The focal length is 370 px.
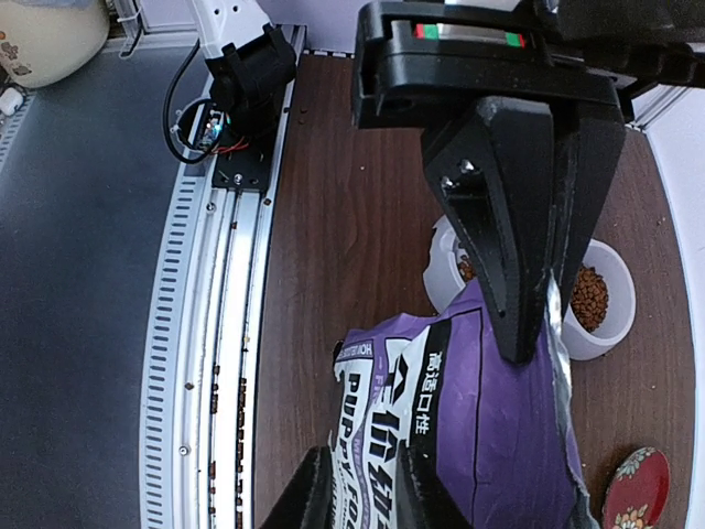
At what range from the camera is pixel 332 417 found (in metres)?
0.367

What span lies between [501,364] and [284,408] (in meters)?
0.299

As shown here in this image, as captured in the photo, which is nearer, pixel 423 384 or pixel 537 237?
pixel 537 237

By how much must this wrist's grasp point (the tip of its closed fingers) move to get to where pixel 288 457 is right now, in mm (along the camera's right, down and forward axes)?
(-74, 149, 257)

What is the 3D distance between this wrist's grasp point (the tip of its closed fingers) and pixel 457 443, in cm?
5.1

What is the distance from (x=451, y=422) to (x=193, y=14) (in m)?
0.388

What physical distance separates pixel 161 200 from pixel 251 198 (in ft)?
0.377

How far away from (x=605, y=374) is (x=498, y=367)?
17.22 inches

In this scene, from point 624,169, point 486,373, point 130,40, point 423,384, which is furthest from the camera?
point 624,169

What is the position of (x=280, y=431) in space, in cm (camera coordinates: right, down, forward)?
(-8.1, 17.6, 35.7)

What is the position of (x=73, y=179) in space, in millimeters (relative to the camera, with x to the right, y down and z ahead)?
(-387, -113, 397)

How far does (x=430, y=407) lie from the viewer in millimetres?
143

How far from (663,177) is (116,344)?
37.30 inches

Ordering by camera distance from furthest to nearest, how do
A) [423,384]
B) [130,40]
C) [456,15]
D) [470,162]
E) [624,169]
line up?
[624,169] → [130,40] → [423,384] → [470,162] → [456,15]

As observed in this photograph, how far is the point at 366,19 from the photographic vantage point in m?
0.081

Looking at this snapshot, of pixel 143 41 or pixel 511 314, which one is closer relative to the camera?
pixel 511 314

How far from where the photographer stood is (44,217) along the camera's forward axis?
37.6 centimetres

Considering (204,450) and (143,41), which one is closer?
(204,450)

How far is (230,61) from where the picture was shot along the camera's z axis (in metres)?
0.300

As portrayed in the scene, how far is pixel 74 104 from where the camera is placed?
43.1cm

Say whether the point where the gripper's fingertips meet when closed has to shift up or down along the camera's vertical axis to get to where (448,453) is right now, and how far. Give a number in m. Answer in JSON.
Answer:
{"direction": "down", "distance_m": 0.018}

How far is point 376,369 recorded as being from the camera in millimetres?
202

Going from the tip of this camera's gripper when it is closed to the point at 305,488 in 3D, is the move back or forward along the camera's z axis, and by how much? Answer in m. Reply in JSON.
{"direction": "back", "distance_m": 0.019}

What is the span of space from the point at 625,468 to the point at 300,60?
2.519ft

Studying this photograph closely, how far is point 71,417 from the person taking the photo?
317 millimetres

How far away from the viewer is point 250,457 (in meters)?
0.344

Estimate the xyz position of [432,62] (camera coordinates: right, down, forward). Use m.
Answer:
(0.017, -0.047, 0.078)
